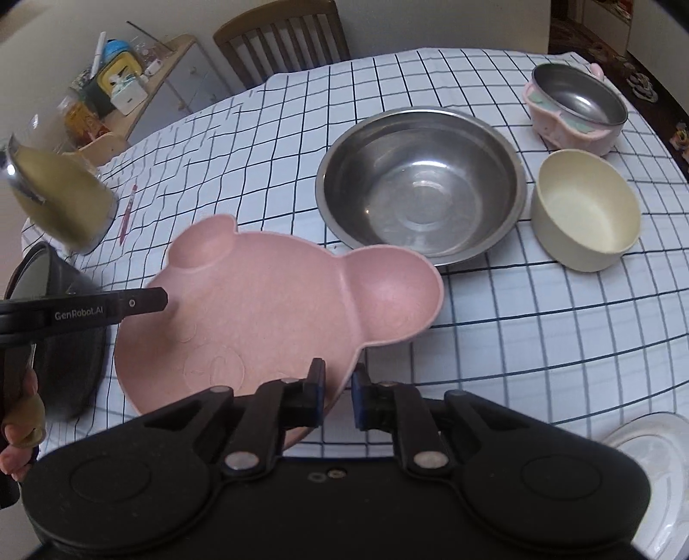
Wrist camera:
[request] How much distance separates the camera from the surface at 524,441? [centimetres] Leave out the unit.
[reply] 5.8
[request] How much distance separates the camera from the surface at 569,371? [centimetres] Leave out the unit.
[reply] 21.5
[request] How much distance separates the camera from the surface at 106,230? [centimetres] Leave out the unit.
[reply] 47.2
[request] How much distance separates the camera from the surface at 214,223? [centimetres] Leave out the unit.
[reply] 20.9
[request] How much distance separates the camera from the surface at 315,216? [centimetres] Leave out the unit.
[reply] 34.1
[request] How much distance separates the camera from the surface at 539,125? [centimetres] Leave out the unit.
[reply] 26.8
